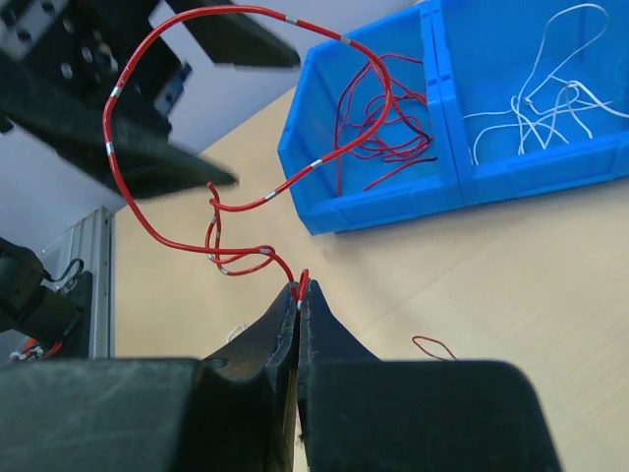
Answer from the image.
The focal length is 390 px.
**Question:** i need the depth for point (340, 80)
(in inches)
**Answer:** 19.4 inches

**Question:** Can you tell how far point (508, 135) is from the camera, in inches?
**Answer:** 15.6 inches

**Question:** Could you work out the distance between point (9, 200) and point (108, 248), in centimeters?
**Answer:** 23.1 centimeters

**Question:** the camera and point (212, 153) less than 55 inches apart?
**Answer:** yep

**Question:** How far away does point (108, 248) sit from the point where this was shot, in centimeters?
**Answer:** 63.5 centimeters

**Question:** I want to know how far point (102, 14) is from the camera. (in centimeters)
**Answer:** 21.3 centimeters

